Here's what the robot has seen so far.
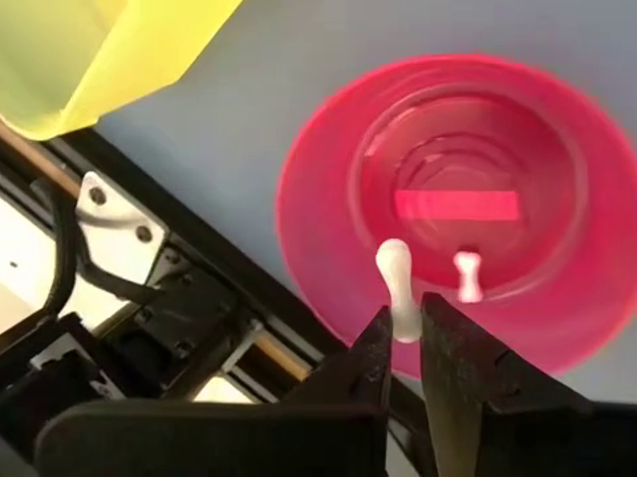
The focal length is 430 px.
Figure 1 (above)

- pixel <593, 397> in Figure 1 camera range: 0.191 metres.
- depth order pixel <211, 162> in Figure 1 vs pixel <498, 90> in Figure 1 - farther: Pixel <211, 162> in Figure 1.
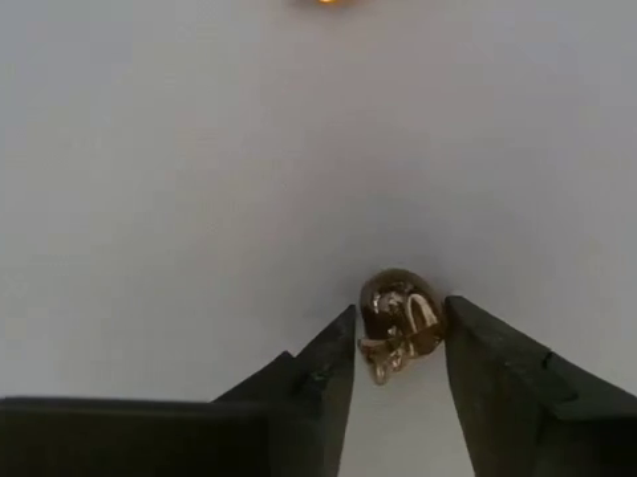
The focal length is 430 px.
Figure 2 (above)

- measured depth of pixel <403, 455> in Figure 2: 0.110 metres.
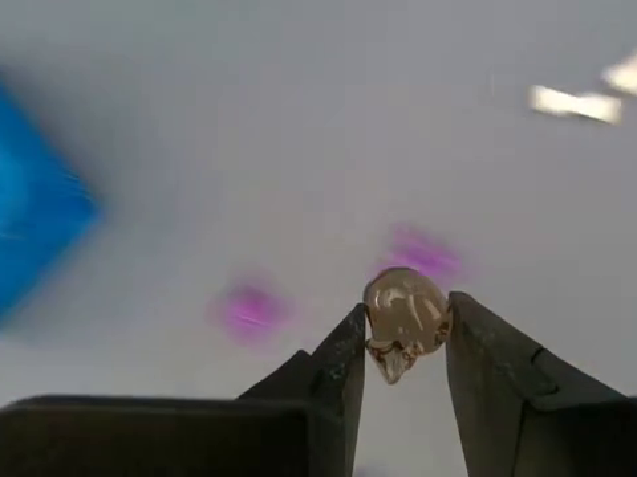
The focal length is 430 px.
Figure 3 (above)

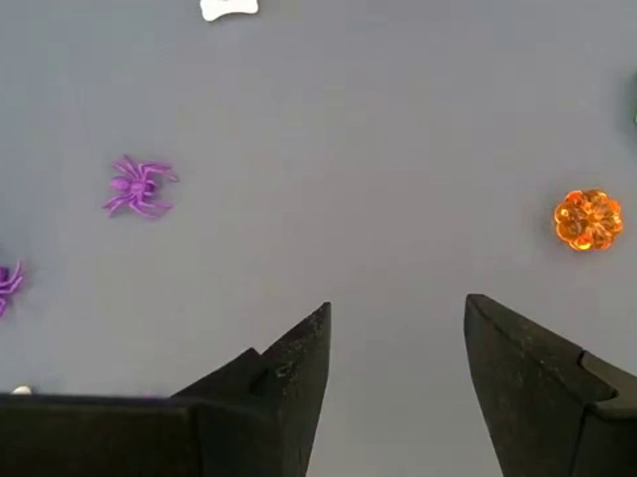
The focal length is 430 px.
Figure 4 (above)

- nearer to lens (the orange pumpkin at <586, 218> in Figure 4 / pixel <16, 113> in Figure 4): The orange pumpkin at <586, 218> in Figure 4.
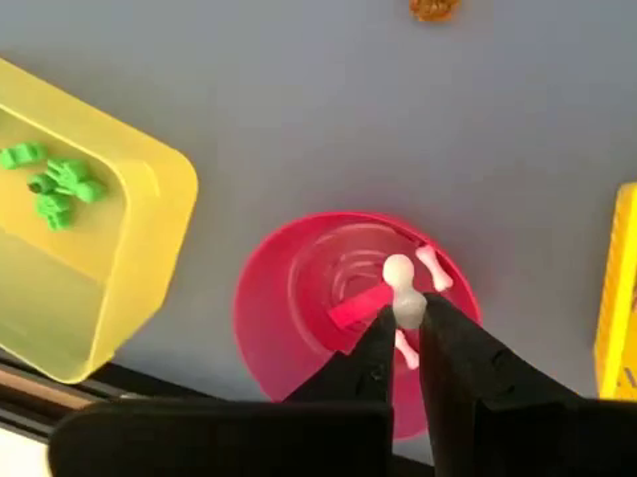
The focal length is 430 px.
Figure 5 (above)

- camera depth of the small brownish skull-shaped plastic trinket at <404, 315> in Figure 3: 0.092 metres.
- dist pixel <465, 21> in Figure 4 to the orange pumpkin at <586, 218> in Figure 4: 0.097 metres.
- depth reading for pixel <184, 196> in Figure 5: 0.232 metres.
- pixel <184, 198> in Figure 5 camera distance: 0.233 metres.
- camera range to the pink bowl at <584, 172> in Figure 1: 0.148 metres.
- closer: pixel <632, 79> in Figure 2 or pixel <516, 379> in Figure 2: Pixel <516, 379> in Figure 2.
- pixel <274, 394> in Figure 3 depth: 0.061 metres.
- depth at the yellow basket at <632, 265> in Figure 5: 0.142 metres.
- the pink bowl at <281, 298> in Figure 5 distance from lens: 0.243 metres.
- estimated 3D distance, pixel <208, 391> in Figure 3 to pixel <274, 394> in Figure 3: 0.144 metres.
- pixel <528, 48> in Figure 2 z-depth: 0.098 metres.
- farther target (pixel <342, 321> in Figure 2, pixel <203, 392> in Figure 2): Pixel <203, 392> in Figure 2.
